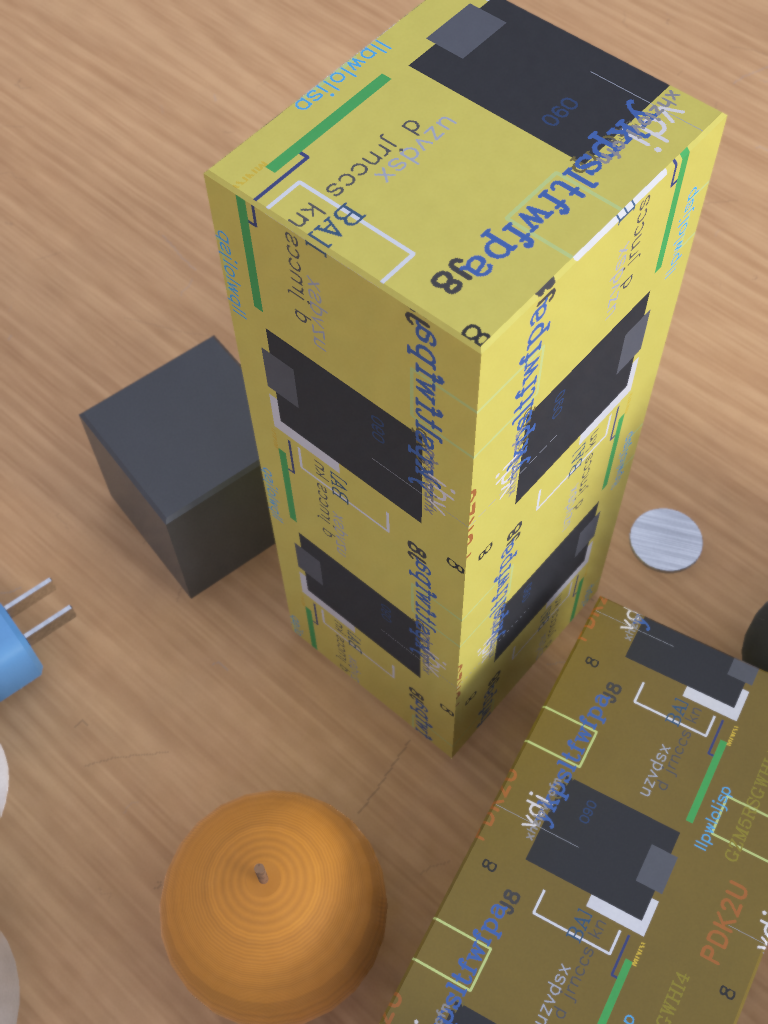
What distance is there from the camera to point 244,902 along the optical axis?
1.020ft

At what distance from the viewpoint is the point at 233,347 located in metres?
0.472

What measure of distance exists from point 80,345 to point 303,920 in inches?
9.90

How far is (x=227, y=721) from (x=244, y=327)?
0.538 ft

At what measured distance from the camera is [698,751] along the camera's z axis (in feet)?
1.051

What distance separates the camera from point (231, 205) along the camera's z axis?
0.780ft

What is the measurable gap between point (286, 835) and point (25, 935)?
0.098 meters

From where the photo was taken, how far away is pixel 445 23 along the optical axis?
256mm

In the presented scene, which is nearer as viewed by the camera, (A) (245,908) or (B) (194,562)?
(A) (245,908)

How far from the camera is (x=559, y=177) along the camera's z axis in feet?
0.764

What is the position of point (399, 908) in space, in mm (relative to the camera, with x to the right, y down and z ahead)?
(5, 116, 364)

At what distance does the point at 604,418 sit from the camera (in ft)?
0.979

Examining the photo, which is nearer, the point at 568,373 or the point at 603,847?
the point at 568,373

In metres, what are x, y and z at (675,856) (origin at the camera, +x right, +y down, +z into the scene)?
(0.072, 0.085, 0.307)

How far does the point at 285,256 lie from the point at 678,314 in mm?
274

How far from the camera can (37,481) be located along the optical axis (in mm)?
443

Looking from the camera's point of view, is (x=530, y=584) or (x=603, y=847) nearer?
(x=603, y=847)

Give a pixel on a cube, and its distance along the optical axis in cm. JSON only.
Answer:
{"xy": [186, 464], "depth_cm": 38.3}
